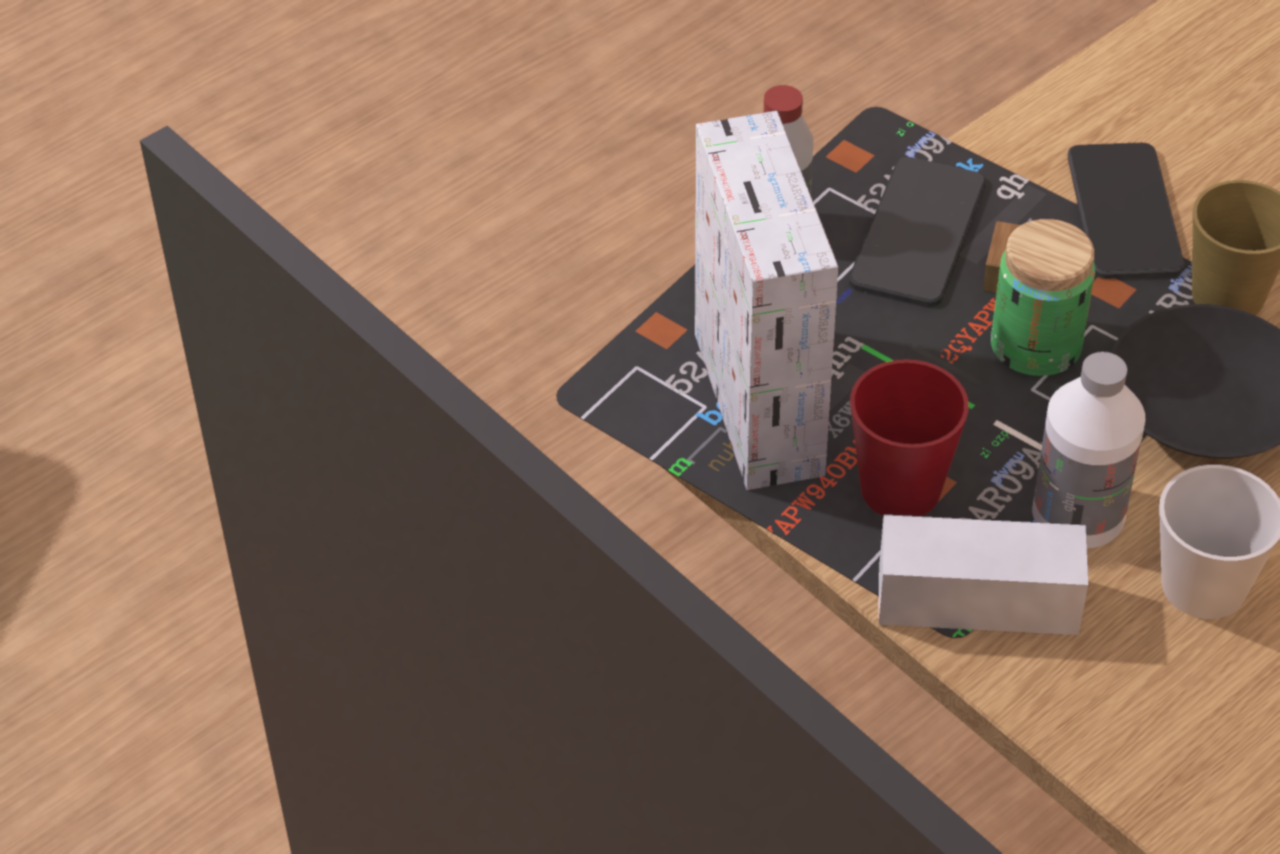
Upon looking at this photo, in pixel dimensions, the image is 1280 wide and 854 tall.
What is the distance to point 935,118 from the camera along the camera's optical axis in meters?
3.201

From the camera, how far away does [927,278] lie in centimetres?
204.0

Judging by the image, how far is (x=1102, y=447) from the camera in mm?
1787

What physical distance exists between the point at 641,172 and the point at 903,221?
3.579 feet

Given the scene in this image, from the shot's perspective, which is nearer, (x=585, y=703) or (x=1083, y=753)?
(x=585, y=703)

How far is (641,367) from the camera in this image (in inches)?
78.43

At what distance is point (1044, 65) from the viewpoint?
326.3 cm

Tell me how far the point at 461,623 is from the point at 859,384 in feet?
1.424

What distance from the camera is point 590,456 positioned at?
2845 mm

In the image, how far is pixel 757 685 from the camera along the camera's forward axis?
126.6cm

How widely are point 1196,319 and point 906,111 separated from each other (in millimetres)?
1268

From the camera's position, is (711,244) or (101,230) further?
(101,230)

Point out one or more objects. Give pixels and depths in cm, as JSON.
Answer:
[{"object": "box", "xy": [763, 298], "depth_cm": 175.9}, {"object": "cup", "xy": [1215, 527], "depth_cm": 184.6}]

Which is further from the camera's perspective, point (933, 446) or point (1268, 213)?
point (1268, 213)

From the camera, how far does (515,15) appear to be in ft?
10.962

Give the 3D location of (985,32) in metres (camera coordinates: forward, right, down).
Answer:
(3.307, 0.441, -0.503)

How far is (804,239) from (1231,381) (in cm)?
40.3

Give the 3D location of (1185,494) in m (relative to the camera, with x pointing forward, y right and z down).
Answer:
(1.821, 0.383, 0.047)
